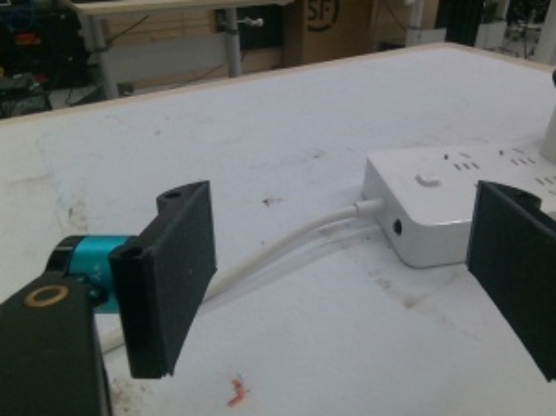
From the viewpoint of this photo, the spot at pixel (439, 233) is 20.4cm away.
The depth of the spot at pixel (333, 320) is 19.1cm.
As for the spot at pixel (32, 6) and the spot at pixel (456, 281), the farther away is the spot at pixel (32, 6).
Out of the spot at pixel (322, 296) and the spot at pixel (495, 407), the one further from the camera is the spot at pixel (322, 296).
